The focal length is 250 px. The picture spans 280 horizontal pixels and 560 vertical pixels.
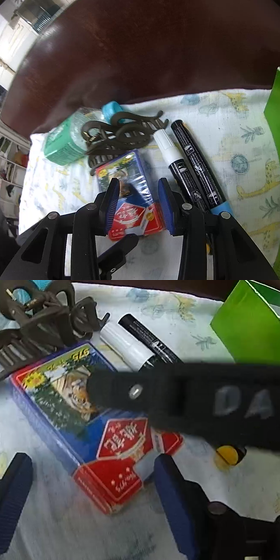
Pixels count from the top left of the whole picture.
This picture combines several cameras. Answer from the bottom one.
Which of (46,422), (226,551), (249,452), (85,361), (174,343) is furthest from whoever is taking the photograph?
(174,343)

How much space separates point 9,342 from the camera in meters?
0.126

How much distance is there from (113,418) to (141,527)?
0.198 feet

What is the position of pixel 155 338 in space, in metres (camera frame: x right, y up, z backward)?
(0.013, 0.061, -0.182)

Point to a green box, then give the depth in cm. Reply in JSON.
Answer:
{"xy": [255, 331], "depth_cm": 21.1}

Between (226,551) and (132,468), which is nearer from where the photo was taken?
(226,551)

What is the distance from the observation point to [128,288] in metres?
0.193

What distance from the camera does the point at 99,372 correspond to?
0.387ft

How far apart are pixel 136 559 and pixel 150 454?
5.6 cm

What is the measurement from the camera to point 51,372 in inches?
5.01

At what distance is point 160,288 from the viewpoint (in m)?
0.211

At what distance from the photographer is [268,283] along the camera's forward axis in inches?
10.24

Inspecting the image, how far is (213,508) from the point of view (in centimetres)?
8.2

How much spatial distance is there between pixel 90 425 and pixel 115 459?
0.068ft

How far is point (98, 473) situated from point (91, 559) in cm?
4.4

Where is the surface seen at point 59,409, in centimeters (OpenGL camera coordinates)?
(-3.9, 0.5, -11.9)

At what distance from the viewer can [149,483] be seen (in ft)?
0.459

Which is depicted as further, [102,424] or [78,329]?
[78,329]
